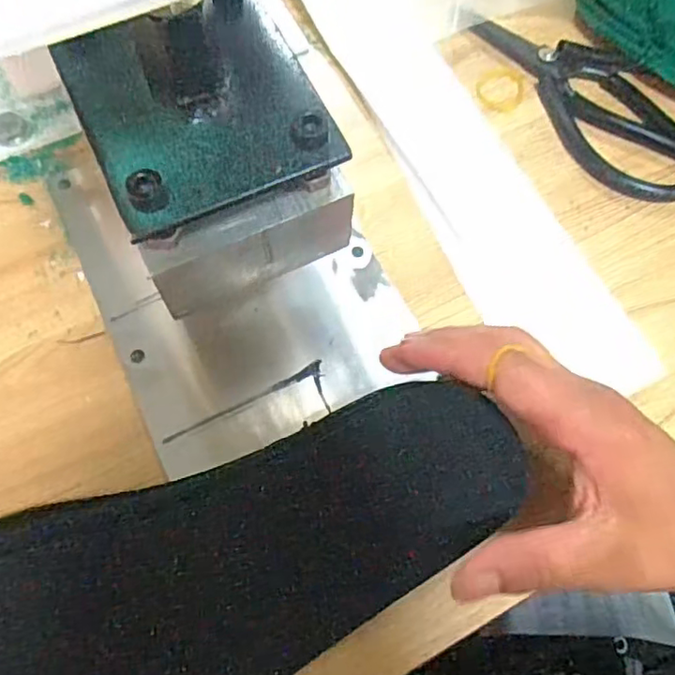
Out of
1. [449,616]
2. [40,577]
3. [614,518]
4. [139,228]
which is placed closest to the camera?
[139,228]

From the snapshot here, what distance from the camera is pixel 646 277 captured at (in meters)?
0.342

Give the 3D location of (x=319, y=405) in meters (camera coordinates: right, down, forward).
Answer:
(-0.009, 0.034, 0.308)

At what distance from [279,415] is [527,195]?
0.625 ft

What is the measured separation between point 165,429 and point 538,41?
0.329 metres

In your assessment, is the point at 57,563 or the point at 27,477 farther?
the point at 27,477

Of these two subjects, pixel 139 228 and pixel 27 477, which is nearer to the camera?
pixel 139 228

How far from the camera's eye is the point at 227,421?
0.306 meters

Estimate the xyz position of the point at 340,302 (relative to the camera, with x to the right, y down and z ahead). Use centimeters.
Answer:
(0.2, -1.9, 33.2)

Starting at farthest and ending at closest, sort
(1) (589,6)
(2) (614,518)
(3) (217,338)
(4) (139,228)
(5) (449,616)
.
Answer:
(1) (589,6), (3) (217,338), (5) (449,616), (2) (614,518), (4) (139,228)

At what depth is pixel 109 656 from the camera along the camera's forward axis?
24.2cm

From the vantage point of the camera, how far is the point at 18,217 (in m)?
0.343

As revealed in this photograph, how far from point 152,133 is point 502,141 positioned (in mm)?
234

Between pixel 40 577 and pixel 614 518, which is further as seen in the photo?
pixel 40 577

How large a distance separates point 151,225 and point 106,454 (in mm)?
145

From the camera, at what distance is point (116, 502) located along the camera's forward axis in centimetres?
27.0

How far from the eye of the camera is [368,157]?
0.367 meters

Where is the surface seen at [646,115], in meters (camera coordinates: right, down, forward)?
(0.189, -0.136, 0.380)

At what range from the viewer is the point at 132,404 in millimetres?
308

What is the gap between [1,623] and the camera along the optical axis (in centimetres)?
24.1

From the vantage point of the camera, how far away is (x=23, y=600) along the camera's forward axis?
246 millimetres

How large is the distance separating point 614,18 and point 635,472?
301mm

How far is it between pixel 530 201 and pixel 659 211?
0.075 meters
